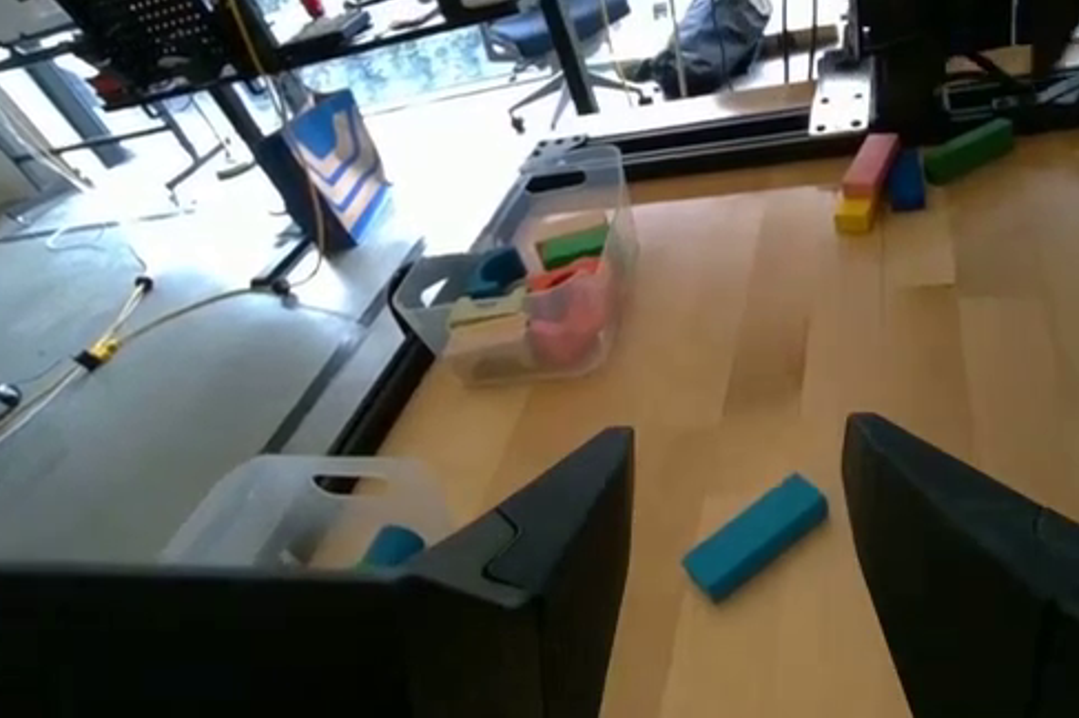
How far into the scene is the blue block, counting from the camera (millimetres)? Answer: 353 millimetres
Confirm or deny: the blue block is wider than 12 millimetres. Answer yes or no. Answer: yes
